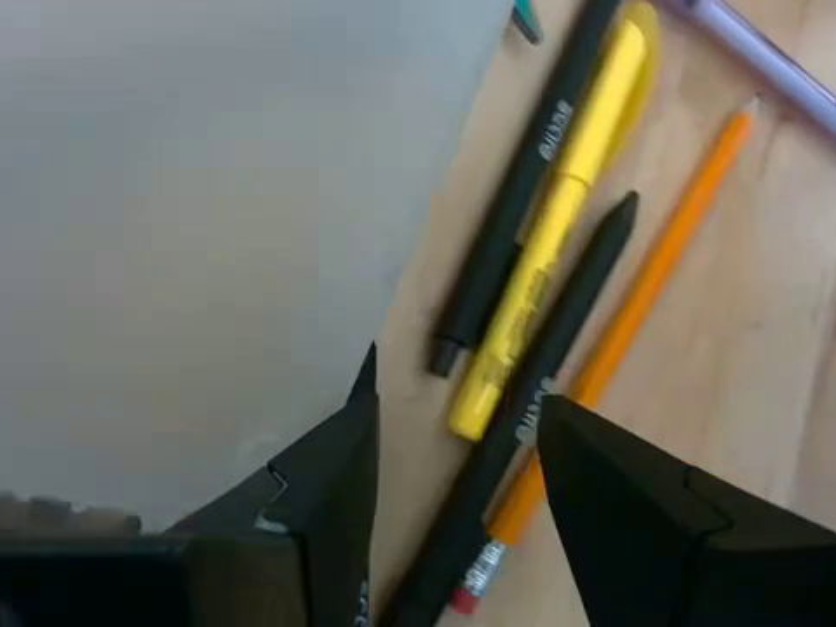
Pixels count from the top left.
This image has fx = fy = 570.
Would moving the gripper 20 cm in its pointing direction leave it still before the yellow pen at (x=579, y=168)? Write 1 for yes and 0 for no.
0
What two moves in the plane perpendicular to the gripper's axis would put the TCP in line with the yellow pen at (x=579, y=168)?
Move 4.0 cm to the right and 4.1 cm up.
